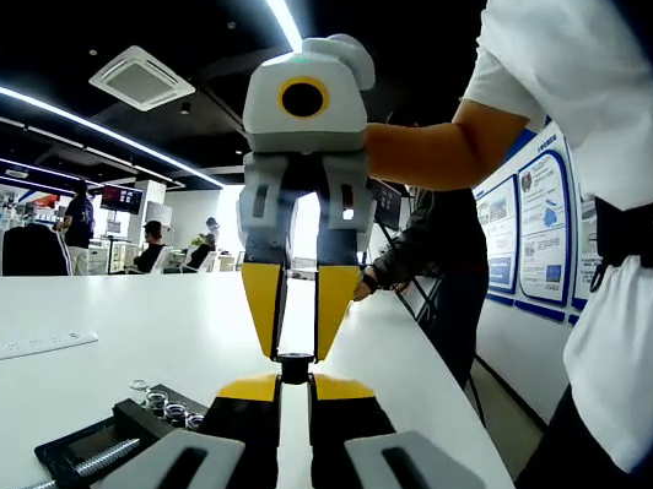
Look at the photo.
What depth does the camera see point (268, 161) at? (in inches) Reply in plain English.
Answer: Around 6.4 in.
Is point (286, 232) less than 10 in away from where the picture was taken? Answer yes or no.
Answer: yes
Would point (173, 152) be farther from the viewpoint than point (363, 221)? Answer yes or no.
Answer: yes
